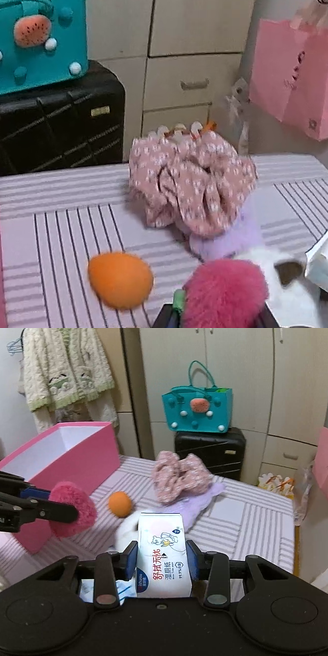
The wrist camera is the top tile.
depth reading for the orange sponge at column 121, row 279 - 25.8 cm
more distant: the white plush at column 290, row 287 or the lilac cloth at column 233, row 235 - the lilac cloth
gripper opening for the orange sponge at column 121, row 279 - 4.7 cm
